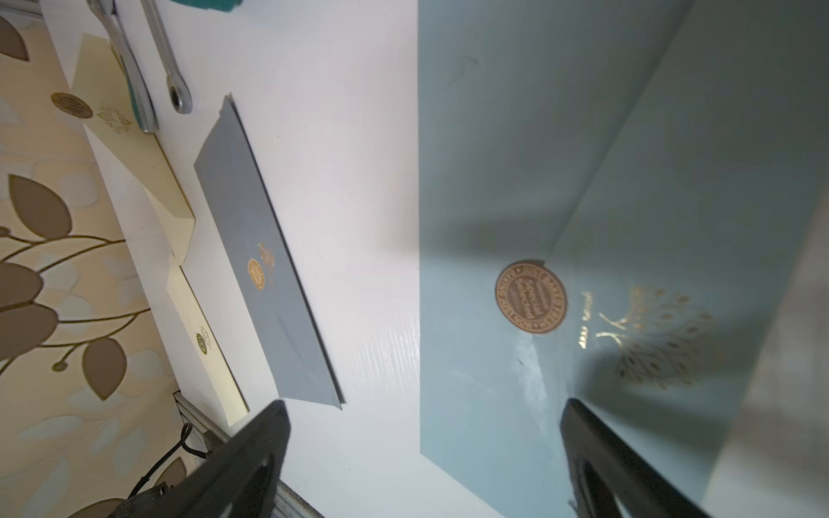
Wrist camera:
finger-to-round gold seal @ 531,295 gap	2.3 in
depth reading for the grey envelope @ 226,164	9.2 in
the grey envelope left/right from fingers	6.3 in to the left
